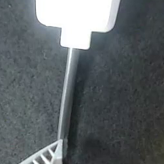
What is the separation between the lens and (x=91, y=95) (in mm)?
126

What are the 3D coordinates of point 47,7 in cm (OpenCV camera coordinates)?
(-1.3, -2.7, 11.2)

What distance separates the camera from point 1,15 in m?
0.136

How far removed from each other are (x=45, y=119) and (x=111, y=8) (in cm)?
5.7

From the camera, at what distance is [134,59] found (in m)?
0.121

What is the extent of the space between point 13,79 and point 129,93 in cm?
5.3

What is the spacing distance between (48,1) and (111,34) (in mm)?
29

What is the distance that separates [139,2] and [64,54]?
0.037m

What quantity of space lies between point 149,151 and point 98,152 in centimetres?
2.2

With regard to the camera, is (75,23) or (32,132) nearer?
(75,23)

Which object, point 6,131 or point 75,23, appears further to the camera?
point 6,131

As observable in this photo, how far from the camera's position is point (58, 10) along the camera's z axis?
0.366 feet

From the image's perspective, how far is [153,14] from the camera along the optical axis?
11.8 centimetres

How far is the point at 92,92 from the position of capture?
0.126 m

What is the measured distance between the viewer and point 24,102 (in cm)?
13.5

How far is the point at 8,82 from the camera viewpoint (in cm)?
13.7

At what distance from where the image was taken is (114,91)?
0.405ft

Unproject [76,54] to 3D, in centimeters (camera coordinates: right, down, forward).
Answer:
(-0.2, -1.1, 12.6)

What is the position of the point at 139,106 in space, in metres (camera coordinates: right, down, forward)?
(0.023, 0.010, 0.121)

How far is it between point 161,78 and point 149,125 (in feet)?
0.064
